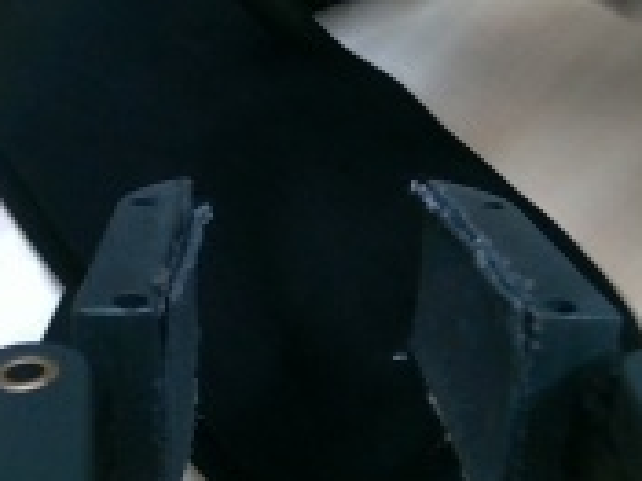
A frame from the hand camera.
<question>does pixel [254, 402] sit further than 5 cm away from the lens
1) Yes
2) No</question>
<answer>1</answer>
<question>So how far away from us is the sock at [152, 53] in this picture?
1) 25.0 cm
2) 16.3 cm</question>
<answer>2</answer>
<question>Pixel [111, 302] and pixel [20, 119]: which of them is farther from the lens?
1) pixel [111, 302]
2) pixel [20, 119]</question>
<answer>2</answer>
<question>Work out how far pixel [427, 56] is from the camera's viewpoint.
1) 4.7 cm
2) 19.3 cm
3) 9.5 cm</question>
<answer>2</answer>
<question>Which is at a greater distance from the camera, pixel [133, 23] or pixel [313, 369]?
1) pixel [313, 369]
2) pixel [133, 23]</question>
<answer>2</answer>
<question>If I'm looking through this camera, how far away is pixel [368, 123]?
1) 16.5 cm
2) 9.0 cm</question>
<answer>1</answer>
